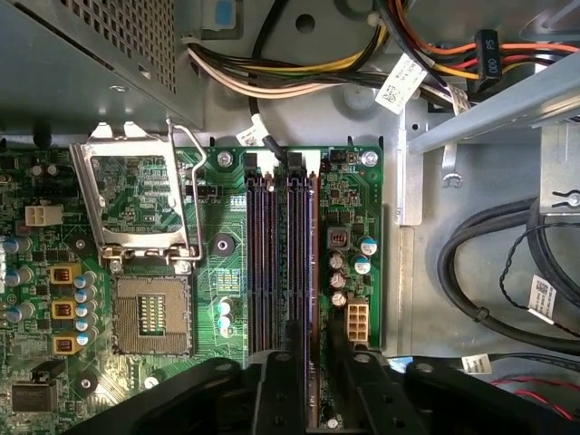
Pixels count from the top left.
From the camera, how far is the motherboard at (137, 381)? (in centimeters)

The depth is 18.9 centimeters.

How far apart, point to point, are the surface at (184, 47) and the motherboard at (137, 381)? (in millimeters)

170 millimeters or so.

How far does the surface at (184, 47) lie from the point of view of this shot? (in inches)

Somewhere near 6.3 inches.

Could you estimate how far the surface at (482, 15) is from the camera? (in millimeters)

It's about 141 millimeters away.

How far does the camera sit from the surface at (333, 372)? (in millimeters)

136 millimeters from the camera.

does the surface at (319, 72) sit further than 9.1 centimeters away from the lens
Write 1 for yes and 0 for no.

1

